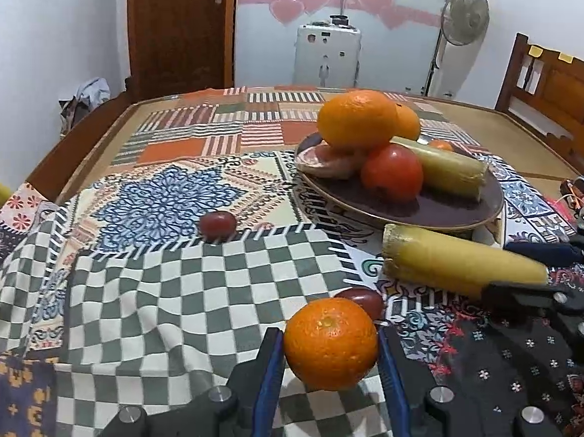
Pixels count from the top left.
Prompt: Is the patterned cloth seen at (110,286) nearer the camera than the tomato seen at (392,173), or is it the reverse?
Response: The patterned cloth.

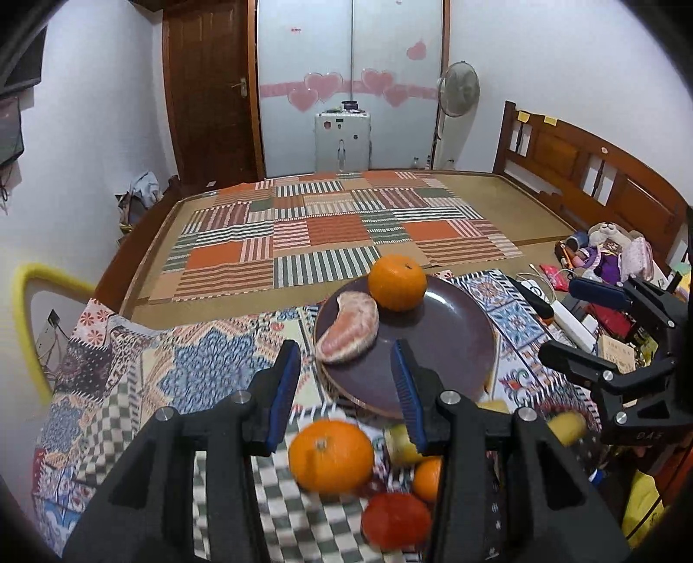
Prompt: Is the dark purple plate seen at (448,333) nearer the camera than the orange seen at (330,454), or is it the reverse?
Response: The orange.

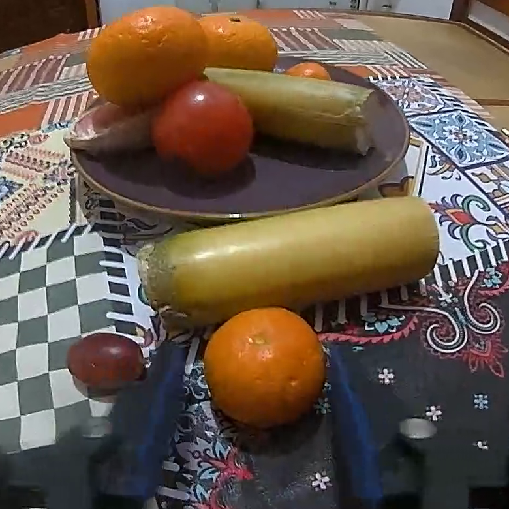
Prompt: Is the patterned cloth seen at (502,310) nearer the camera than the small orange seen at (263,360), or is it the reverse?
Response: The small orange.

